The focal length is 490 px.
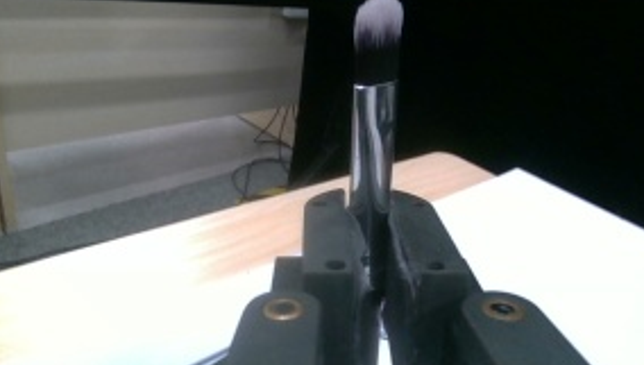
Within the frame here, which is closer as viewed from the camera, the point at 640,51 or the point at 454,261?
the point at 454,261

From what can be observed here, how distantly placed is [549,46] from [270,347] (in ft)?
4.265

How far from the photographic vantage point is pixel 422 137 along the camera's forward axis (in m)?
1.534

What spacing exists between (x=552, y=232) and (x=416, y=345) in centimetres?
44.7

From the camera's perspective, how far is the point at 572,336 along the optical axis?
13.42 inches

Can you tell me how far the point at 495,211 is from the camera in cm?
49.1

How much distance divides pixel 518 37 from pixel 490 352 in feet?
4.374

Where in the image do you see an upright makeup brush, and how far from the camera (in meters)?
[375, 100], 0.090 meters

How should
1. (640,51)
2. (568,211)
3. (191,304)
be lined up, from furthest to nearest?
(640,51) > (568,211) > (191,304)

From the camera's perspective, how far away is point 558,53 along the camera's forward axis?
1.174m

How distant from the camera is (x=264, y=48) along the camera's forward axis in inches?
67.65

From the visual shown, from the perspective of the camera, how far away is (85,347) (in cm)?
25.5

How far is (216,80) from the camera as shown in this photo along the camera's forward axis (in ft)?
5.376

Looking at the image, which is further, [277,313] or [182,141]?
[182,141]

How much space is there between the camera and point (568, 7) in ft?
3.768

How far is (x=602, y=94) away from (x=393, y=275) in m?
1.216

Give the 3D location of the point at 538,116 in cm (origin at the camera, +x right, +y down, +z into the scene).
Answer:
(53.8, -16.3, 123.3)

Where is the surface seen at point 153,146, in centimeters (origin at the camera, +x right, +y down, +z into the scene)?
(-62.8, -13.4, 182.8)
